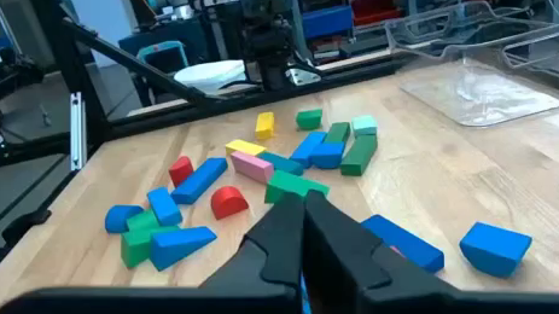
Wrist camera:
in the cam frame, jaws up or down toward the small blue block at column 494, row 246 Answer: Down
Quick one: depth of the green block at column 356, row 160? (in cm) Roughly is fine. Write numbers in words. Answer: Forty-five centimetres
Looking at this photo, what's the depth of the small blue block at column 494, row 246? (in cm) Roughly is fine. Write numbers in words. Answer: Twenty-eight centimetres
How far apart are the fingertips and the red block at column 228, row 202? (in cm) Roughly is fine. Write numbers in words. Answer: Thirty-two centimetres
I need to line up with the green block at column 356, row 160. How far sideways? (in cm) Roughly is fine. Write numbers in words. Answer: Right: nine centimetres
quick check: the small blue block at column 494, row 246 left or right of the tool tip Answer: Right
